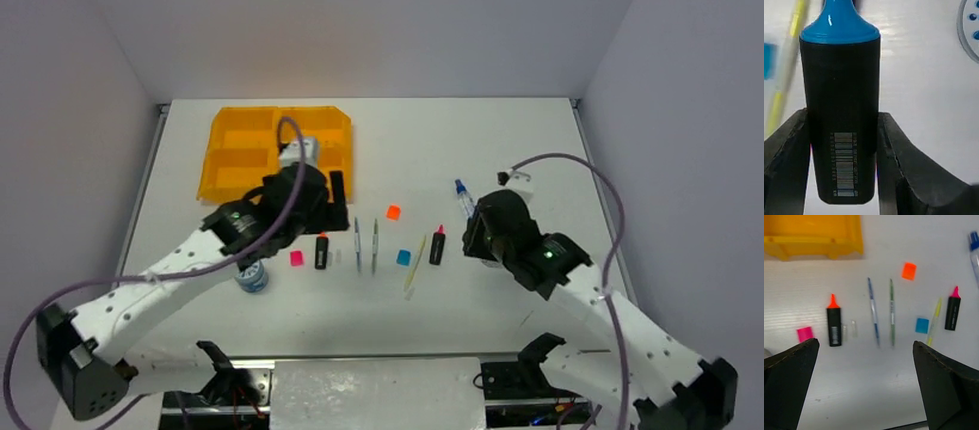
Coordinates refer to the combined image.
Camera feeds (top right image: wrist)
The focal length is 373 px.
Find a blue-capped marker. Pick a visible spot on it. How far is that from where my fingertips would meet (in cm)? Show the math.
Where the fingertips would meet: at (842, 121), depth ~ 14.9 cm
Blue-capped marker: at (841, 76), depth ~ 12.4 cm
Forward = object depth - fingertip depth = 12.4 - 14.9 = -2.5 cm
Right of the fingertips ~ 0.0 cm
Down from the fingertips ~ -1.8 cm
Total distance = sqrt(forward**2 + right**2 + down**2) = sqrt((-2.5)**2 + 0.0**2 + (-1.8)**2) = 3.1 cm
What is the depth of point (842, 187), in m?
0.148
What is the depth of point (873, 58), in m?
0.126
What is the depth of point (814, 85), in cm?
12.8
